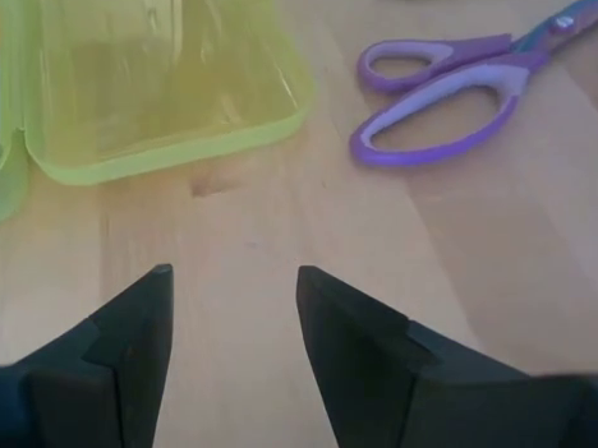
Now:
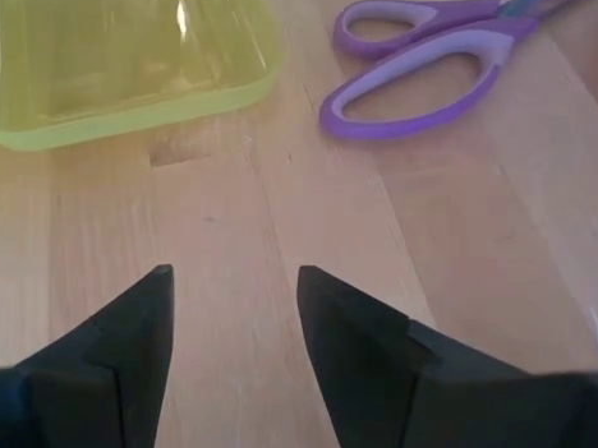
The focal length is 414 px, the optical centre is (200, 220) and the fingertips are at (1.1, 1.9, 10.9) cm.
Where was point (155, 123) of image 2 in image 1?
[194, 157]
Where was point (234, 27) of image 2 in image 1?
[263, 69]
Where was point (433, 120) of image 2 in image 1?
[457, 148]
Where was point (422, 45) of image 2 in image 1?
[442, 79]
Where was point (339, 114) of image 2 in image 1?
[368, 144]
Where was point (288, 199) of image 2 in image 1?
[324, 223]
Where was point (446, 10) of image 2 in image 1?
[461, 48]
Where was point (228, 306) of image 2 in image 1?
[268, 325]
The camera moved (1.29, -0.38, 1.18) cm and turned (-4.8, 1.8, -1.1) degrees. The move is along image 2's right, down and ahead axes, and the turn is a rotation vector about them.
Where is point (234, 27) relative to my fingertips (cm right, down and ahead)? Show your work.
Same point in image 1: (263, 69)
Lens distortion: small
Without the rotation = (263, 69) rotated by (4.8, -1.8, 1.1) degrees = (255, 30)
Parallax in x = 255 - 234 = 21 px
Pixels from centre = 255 - 200 = 55 px
Depth = (focal length * move right - pixels from centre * move ahead) / parallax = (414 * 1.29 - 55 * 1.18) / 21 = (534.06 - 64.9) / 21 = 469.16 / 21 = 22.3 cm
Right of the camera = (x - centre x) * depth / focal length = (234 - 200) * 22.3 / 414 = 1.8 cm
Down from the camera = (y - centre y) * depth / focal length = (27 - 220) * 22.3 / 414 = -10.4 cm
Offset = (right, down, depth) - fingertips = (1.8, -10.4, 22.3) - (1.1, 1.9, 10.9) = (0.7, -12.3, 11.4) cm
Would the fingertips close on that exact spot? no
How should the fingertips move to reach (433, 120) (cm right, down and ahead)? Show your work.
Same point in image 1: (457, 148)
Lens distortion: small, but the shift is too small to rely on once the turn is undone
Estimated depth ~ 16.9 cm
Right of the camera = (x - centre x) * depth / focal length = (433 - 200) * 16.9 / 414 = 9.5 cm
Down from the camera = (y - centre y) * depth / focal length = (120 - 220) * 16.9 / 414 = -4.1 cm
Offset = (right, down, depth) - fingertips = (9.5, -4.1, 16.9) - (1.1, 1.9, 10.9) = (8.4, -6.0, 6.0) cm
Would the fingertips close on that exact spot? no
